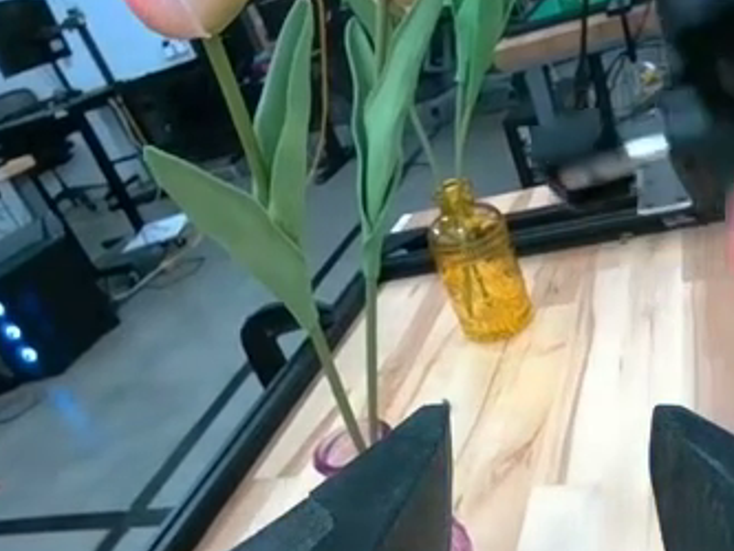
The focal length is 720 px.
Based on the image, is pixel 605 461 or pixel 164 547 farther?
pixel 164 547

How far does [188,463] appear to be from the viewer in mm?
2358

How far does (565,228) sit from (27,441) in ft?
9.374

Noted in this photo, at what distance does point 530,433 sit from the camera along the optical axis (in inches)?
17.96

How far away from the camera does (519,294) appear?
575mm

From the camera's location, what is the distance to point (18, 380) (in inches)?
141.86

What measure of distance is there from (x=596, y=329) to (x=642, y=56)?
158.3 centimetres

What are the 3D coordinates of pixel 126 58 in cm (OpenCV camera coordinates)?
(-157.5, -144.8, 519.9)

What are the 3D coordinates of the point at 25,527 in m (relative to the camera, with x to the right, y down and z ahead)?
(-1.063, 0.801, 2.400)

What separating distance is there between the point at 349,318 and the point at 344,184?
404.1 centimetres

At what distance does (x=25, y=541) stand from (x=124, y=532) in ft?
1.305

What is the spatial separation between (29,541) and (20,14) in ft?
9.151

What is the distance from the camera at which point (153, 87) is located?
5.553m

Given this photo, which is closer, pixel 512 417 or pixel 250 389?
pixel 512 417

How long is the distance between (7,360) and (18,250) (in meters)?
0.513

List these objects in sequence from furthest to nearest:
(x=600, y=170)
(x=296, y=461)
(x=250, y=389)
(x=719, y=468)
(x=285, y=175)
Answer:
(x=250, y=389) → (x=296, y=461) → (x=600, y=170) → (x=285, y=175) → (x=719, y=468)

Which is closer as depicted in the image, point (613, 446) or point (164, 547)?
point (613, 446)

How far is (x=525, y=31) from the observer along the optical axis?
1983 millimetres

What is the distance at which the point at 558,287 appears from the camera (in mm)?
616

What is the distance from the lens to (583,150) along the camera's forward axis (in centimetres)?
28.5

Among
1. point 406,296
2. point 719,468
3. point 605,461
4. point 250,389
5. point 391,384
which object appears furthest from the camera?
point 250,389

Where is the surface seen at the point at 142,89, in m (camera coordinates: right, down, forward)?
(-1.558, -1.313, 5.474)

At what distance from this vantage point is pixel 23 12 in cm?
400.4
